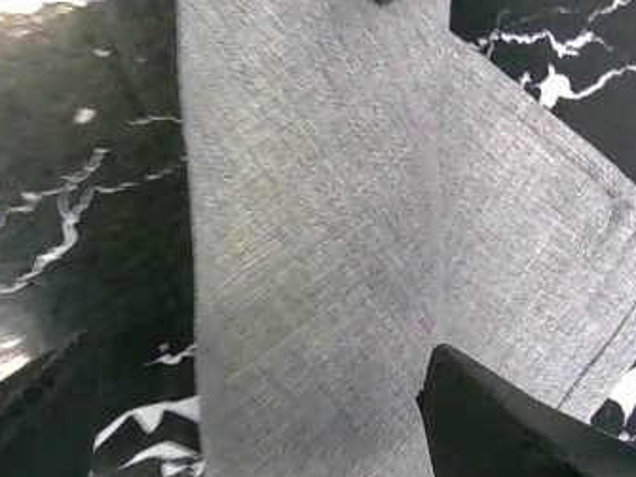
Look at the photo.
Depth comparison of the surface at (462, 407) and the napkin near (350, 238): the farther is the napkin near (350, 238).
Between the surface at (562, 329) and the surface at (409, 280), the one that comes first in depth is the surface at (409, 280).
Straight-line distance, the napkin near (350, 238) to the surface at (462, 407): 5 cm.
